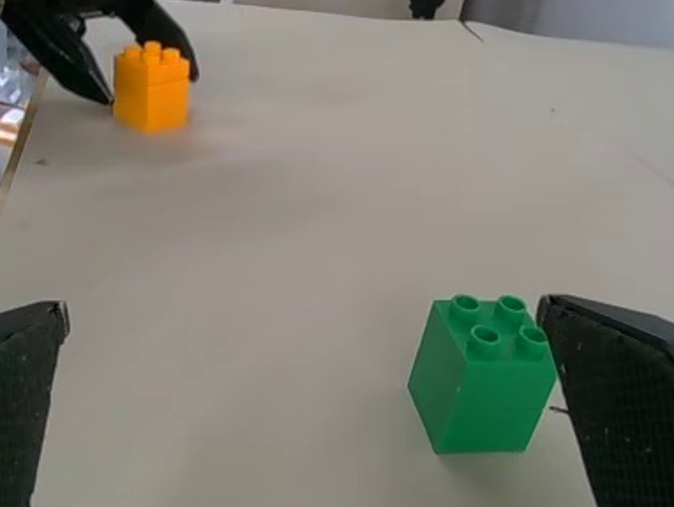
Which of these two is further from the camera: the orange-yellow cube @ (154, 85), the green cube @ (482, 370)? the orange-yellow cube
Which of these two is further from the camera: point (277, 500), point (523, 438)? point (523, 438)
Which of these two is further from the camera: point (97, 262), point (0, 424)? point (97, 262)
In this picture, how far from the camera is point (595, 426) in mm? about 91 mm
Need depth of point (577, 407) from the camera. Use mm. about 97 mm
